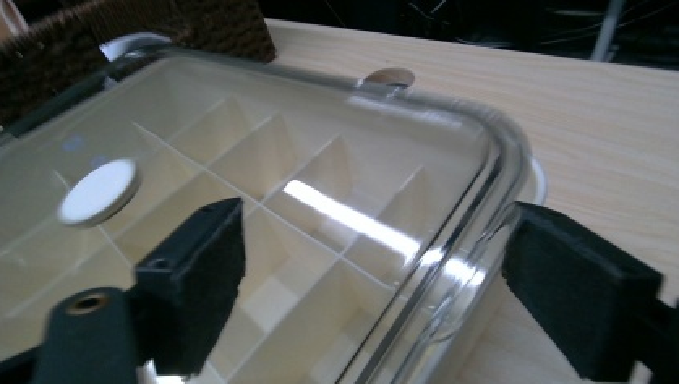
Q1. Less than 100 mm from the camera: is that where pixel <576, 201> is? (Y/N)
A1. N

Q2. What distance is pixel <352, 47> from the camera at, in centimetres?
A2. Roughly 40.1 cm.

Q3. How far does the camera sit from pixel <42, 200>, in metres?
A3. Estimated at 0.240 m.

